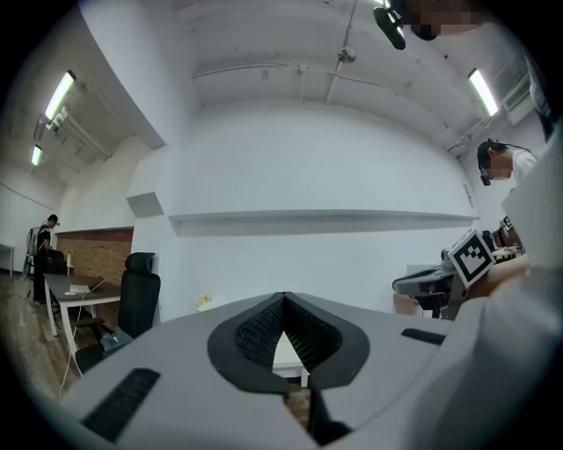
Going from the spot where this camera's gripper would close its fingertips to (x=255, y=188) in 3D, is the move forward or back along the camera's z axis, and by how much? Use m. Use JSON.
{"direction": "forward", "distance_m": 0.882}

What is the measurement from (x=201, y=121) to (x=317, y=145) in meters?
1.431

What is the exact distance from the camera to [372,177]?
3.459 ft

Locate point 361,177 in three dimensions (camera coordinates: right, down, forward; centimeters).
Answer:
(70.4, -42.7, 104.7)

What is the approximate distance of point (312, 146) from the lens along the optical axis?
3.641 ft

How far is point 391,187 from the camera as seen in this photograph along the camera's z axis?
104.2 centimetres

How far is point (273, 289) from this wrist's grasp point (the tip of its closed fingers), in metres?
0.956

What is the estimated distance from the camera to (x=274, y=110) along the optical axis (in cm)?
124.9

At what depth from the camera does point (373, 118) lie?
4.262 feet

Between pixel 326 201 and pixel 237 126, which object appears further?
pixel 237 126

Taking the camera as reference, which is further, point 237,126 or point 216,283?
point 237,126

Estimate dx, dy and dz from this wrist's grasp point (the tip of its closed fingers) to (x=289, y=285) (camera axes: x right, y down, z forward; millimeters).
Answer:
(45, 412, 858)

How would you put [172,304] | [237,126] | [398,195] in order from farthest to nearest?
[237,126] > [398,195] > [172,304]

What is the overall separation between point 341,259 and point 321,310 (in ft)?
3.581

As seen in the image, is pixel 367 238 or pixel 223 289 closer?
pixel 223 289

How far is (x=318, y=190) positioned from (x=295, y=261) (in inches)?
23.20

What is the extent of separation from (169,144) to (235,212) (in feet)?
3.231

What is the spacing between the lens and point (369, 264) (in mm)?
1031

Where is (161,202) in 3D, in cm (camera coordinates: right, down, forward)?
(-98.0, -18.1, 84.6)

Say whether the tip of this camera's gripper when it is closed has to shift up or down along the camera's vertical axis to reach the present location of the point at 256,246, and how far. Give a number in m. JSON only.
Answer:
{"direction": "down", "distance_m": 0.121}

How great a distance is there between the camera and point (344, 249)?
106.2 centimetres

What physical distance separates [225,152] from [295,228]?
948mm

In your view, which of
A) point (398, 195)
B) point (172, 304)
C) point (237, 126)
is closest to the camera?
point (172, 304)

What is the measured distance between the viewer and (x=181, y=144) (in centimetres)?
109.5

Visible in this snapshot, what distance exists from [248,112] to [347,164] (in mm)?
1246

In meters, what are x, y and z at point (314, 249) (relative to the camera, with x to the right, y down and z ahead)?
(0.256, 0.198, 1.053)

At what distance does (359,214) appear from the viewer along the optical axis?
1.084 m
